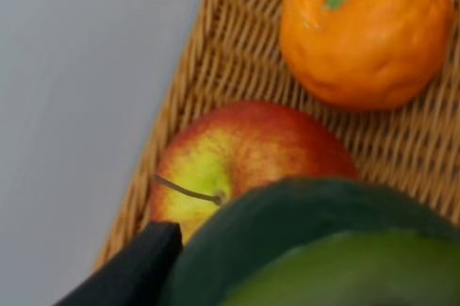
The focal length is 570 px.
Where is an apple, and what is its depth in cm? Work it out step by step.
Position in the image: (243, 146)
Endpoints: (151, 194), (324, 129)
Size in the image = sqrt((324 - 151)**2 + (194 - 129)**2) = 185 px
Actual size ~ 6.5 cm
Distance = focal length * actual size / size in the image = 570 * 6.5 / 185 = 20.0 cm
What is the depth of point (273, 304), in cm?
7.7
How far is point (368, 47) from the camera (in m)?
0.196
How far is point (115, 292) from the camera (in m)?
0.083
